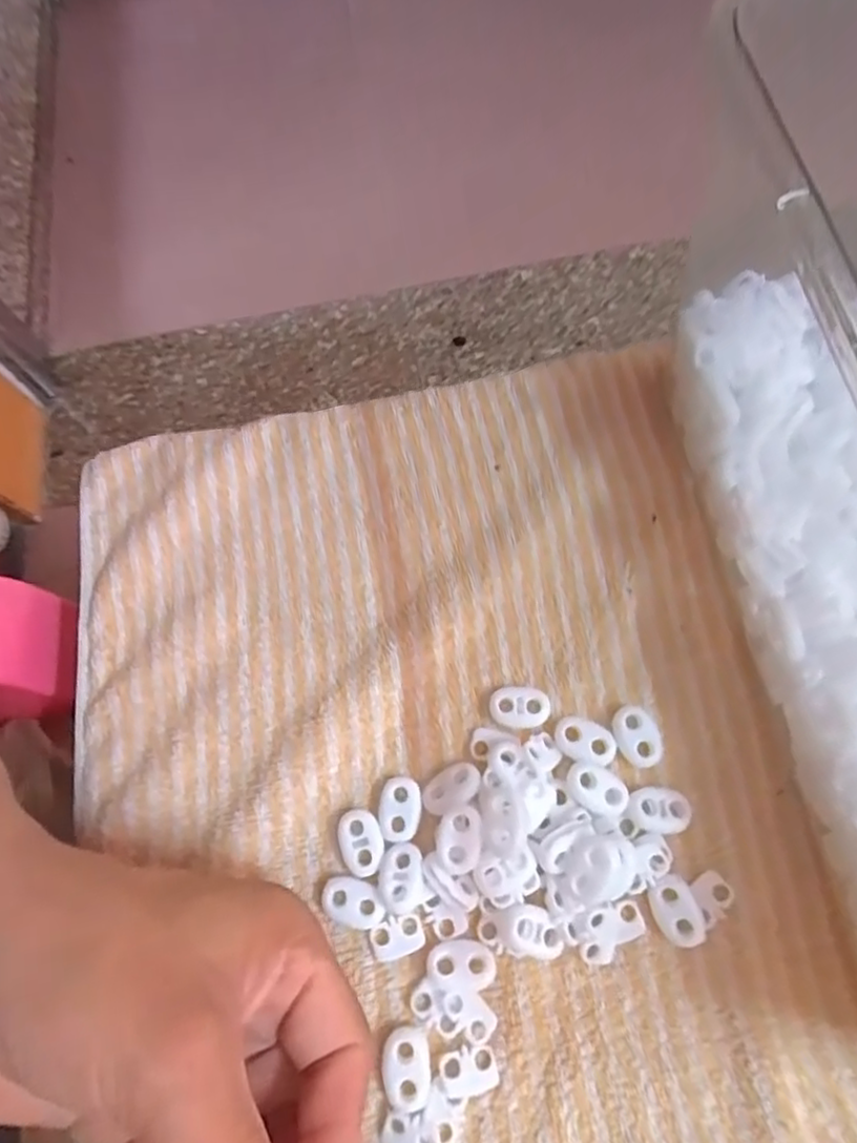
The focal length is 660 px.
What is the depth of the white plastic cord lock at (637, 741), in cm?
24.3
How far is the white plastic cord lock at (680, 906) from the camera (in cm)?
22.3
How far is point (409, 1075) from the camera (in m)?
0.212
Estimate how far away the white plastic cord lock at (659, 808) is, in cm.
23.4
